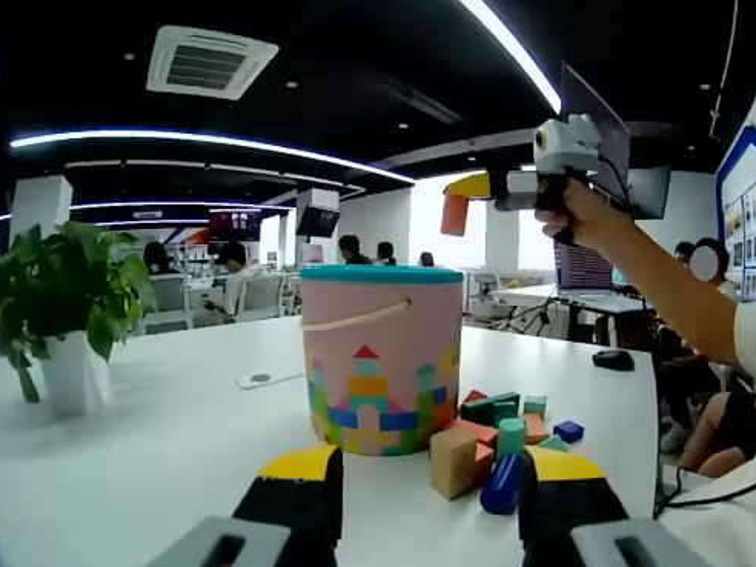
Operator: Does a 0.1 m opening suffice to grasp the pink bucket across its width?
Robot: No.
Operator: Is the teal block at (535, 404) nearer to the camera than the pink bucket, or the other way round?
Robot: The pink bucket.
